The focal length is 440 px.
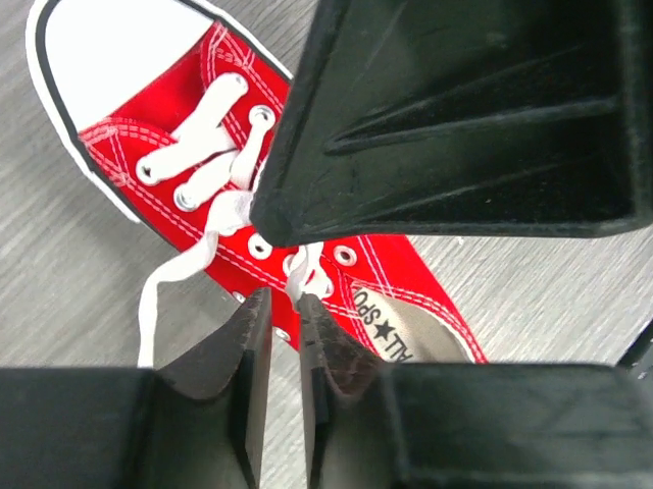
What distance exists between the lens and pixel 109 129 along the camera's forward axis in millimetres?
148

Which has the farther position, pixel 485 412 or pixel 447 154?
pixel 447 154

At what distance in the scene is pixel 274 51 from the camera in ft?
0.692

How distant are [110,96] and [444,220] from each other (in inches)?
4.89

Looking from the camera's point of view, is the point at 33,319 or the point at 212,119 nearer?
the point at 212,119

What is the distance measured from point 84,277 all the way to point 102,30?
102mm

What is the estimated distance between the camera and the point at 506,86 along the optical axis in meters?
0.072

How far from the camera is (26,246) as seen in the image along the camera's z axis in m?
0.178

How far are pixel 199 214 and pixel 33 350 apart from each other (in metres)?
0.101

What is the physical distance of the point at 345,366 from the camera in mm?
84

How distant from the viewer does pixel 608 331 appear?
0.278 meters

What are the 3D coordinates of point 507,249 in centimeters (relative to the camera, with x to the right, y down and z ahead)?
(10.0, 0.3, 25.4)

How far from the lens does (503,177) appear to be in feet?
0.286

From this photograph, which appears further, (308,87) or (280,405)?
(280,405)

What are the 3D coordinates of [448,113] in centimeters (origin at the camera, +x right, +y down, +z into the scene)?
(2.0, -2.2, 7.5)

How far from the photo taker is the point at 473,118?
0.235ft

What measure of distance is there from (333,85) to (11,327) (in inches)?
7.06

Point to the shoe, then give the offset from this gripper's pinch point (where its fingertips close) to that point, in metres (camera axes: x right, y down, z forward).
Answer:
(164,123), offset (-0.044, -0.063, 0.008)

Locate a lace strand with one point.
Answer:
(304, 273)
